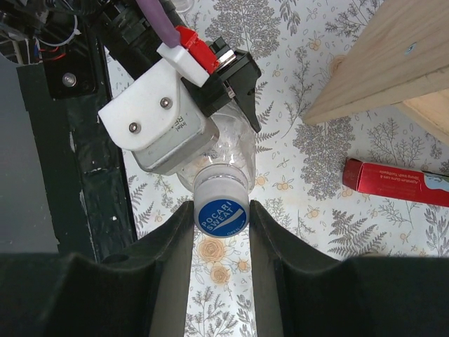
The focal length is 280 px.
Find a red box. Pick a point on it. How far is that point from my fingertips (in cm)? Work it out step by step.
Where the fingertips would meet: pixel (222, 207), depth ≈ 14.9 cm
Red box: pixel (370, 178), depth ≈ 35.8 cm
Ahead = object depth - fingertip depth = 35.8 - 14.9 = 20.9 cm
Right of the fingertips ≈ 19.1 cm
Down from the fingertips ≈ -1.0 cm
Distance = √(ahead² + right² + down²) = √(20.9² + 19.1² + (-1.0)²) = 28.3 cm
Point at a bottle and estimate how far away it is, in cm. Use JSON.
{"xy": [220, 177], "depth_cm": 15.0}
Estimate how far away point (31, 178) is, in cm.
41.2
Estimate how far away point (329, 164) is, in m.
0.405
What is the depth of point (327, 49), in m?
0.391
